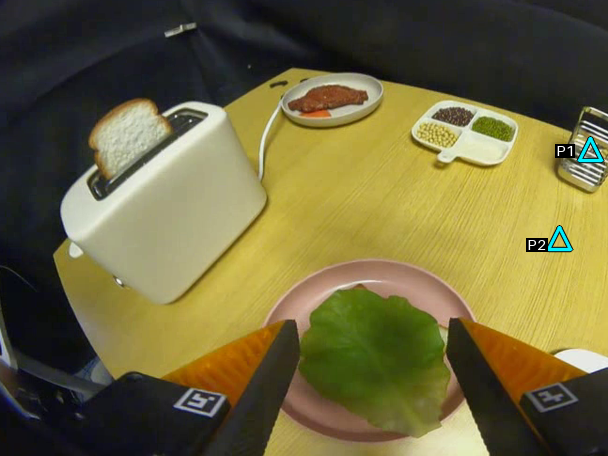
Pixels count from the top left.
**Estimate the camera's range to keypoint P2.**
Estimated at 27.5 cm.

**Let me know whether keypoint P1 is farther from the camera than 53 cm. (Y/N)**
N

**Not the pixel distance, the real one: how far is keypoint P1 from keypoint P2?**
roughly 17.7 cm

